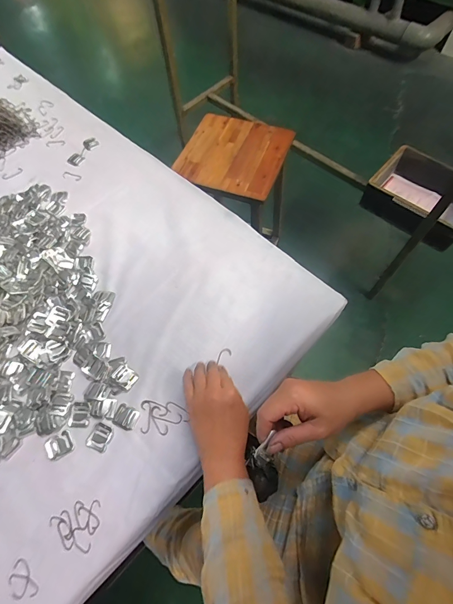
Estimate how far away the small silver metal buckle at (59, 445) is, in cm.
45.5
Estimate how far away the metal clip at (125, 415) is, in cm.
47.1
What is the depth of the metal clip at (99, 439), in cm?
45.9
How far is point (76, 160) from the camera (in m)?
0.716
